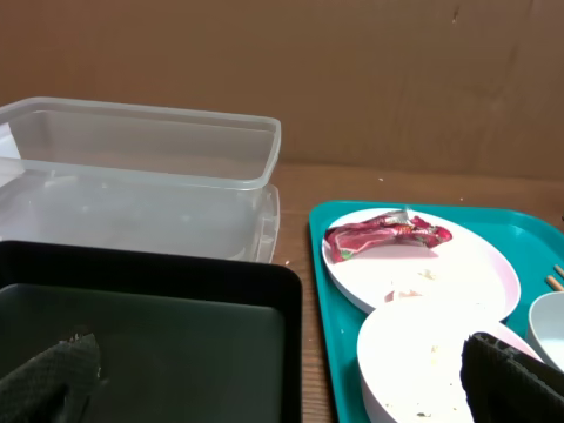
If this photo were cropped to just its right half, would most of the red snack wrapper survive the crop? yes
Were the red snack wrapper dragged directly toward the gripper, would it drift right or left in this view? left
